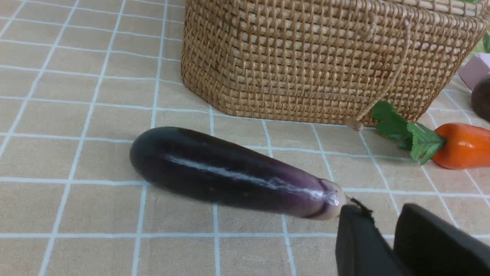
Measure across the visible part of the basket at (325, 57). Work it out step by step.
Actual span ~ 24.3 cm
Edges: (180, 64), (460, 64)
Apparent span = 460 - 180 = 280 px
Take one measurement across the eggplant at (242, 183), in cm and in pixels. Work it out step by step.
Actual span ~ 3.9 cm
Edges: (235, 207), (253, 150)
Apparent span = sqrt((253 - 235)**2 + (207 - 150)**2) = 60 px
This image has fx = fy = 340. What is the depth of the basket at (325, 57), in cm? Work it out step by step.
Depth = focal length * actual span / apparent span = 340 * 24.3 / 280 = 29.5 cm
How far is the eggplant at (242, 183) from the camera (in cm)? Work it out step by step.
Depth = focal length * actual span / apparent span = 340 * 3.9 / 60 = 22.1 cm
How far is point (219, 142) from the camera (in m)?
0.231
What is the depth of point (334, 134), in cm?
33.2
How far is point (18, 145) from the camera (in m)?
0.245
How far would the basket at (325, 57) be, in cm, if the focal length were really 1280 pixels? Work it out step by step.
Depth = focal length * actual span / apparent span = 1280 * 24.3 / 280 = 111.1 cm
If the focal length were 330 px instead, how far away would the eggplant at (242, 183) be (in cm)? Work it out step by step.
Depth = focal length * actual span / apparent span = 330 * 3.9 / 60 = 21.4 cm
